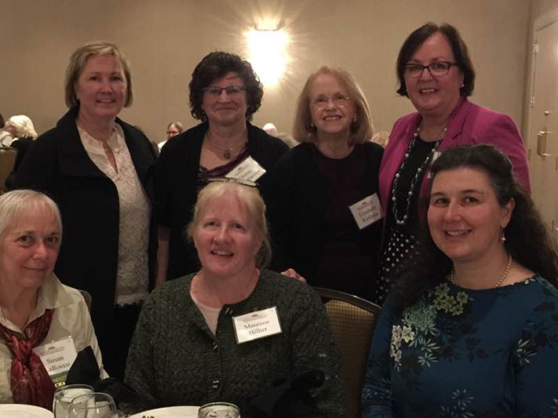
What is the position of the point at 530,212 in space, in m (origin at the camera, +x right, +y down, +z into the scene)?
(0.65, 0.01, 1.67)

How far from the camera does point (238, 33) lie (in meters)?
8.73

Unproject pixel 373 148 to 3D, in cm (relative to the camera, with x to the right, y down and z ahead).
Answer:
(38, -25, 262)

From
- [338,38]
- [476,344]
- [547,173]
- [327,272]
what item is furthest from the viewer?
[338,38]

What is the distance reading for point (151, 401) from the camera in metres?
1.69

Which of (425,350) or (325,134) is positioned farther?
(325,134)

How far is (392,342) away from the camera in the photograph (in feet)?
5.71

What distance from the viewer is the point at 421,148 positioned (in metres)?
2.40

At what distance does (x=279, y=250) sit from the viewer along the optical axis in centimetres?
256

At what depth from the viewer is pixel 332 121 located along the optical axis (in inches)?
99.3

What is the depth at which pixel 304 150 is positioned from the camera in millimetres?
2589

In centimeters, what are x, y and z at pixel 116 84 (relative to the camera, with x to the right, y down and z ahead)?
(-69, -53, 272)

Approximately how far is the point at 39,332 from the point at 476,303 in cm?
127

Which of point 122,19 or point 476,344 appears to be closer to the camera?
point 476,344

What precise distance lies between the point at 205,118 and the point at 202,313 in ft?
4.03

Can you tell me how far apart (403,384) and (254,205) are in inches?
26.6

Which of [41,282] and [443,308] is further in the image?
[41,282]

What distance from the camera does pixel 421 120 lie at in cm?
248

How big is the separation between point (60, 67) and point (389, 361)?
882cm

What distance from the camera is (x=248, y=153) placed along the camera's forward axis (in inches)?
108

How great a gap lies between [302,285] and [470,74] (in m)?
1.06

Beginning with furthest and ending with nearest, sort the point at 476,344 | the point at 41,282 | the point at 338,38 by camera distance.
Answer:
the point at 338,38 → the point at 41,282 → the point at 476,344

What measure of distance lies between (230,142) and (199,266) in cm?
54
